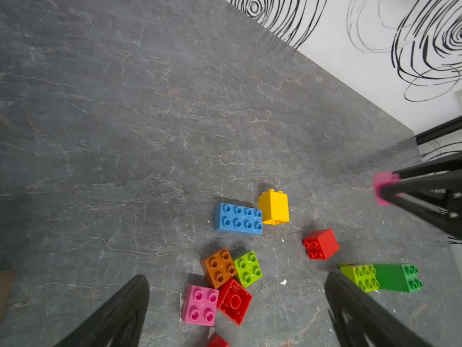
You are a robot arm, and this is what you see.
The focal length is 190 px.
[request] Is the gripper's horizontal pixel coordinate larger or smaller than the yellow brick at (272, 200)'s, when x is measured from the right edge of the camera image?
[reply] Larger
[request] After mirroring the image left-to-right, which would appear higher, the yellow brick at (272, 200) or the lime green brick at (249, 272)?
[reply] The yellow brick
